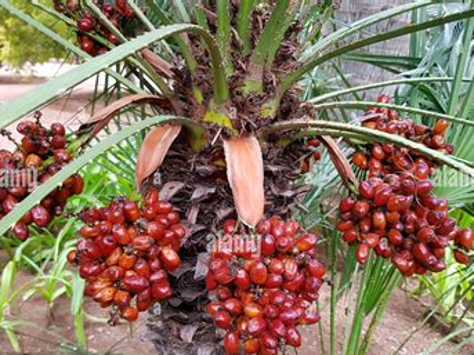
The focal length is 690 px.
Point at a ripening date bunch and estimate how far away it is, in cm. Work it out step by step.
Position in the image: (401, 200)
Opposite edges: (382, 96), (413, 274)
Apparent size = √((413 − 382)² + (274 − 96)²) = 181 px
Physical size ≈ 23.0 cm
Distance = focal length × physical size ÷ apparent size = 690 × 23.0 ÷ 181 = 87.7 cm
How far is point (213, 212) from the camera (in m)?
0.978
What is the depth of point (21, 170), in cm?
87.0
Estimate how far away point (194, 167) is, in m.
0.960
